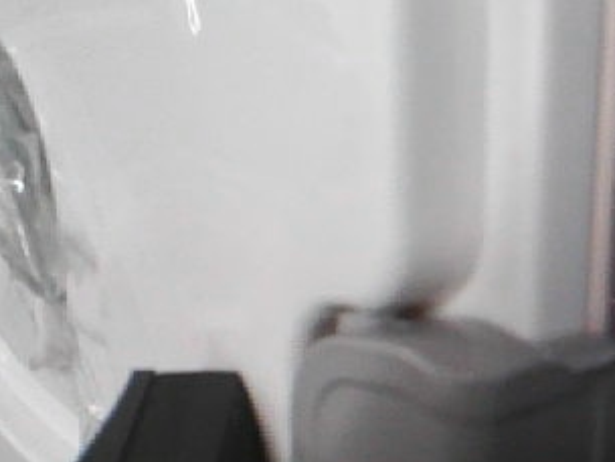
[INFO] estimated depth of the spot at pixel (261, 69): 10.6 cm.
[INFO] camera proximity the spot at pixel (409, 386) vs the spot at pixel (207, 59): The spot at pixel (409, 386).
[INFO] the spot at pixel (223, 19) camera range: 11.0 cm.
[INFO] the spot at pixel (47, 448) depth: 23.9 cm.
